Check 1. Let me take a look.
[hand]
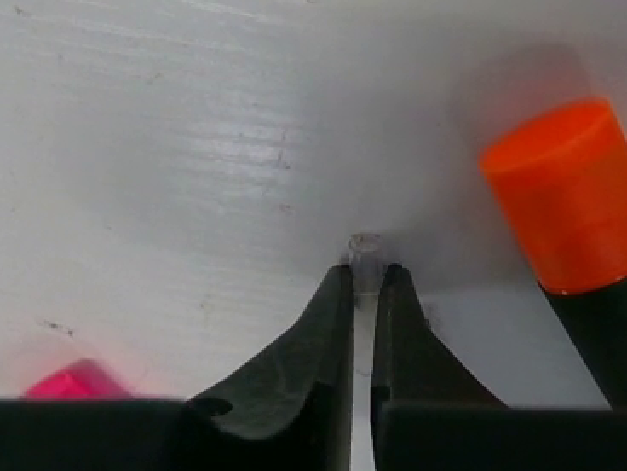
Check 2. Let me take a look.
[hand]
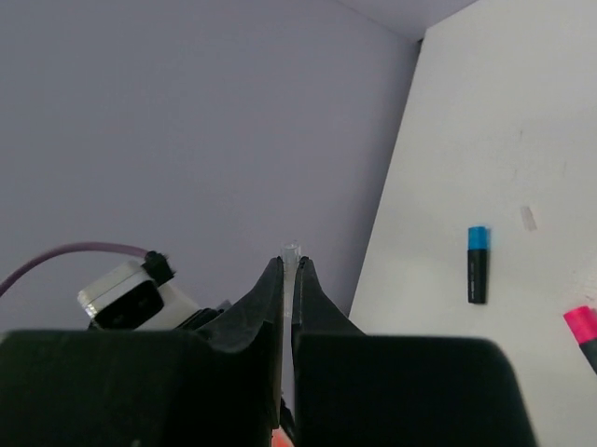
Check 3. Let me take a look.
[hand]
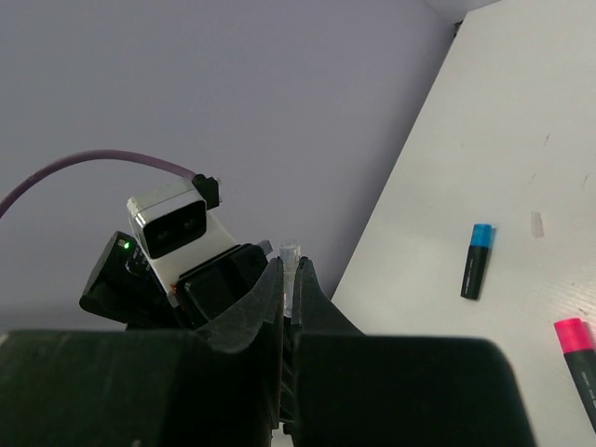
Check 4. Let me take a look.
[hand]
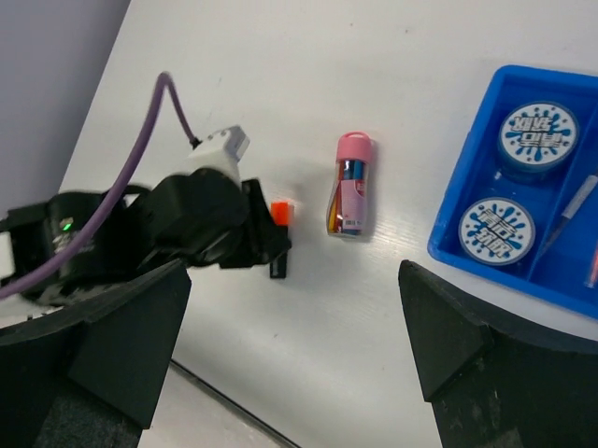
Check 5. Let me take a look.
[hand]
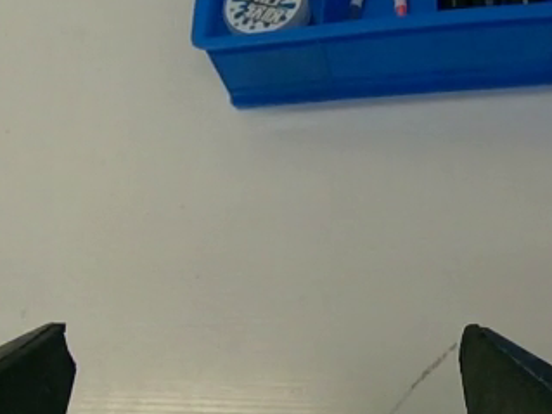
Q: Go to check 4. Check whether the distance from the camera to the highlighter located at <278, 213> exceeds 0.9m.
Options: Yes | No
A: No
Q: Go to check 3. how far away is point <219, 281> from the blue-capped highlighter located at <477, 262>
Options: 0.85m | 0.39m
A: 0.39m
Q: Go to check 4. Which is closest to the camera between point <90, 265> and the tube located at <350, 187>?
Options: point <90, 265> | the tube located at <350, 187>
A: point <90, 265>
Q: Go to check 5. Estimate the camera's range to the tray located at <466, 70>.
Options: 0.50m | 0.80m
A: 0.50m
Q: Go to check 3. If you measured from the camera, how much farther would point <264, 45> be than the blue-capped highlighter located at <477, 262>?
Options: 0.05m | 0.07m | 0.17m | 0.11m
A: 0.17m
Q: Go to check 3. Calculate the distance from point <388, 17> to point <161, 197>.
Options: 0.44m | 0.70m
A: 0.70m
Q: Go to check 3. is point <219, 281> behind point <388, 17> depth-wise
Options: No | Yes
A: No
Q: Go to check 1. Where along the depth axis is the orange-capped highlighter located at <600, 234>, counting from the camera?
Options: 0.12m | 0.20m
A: 0.12m
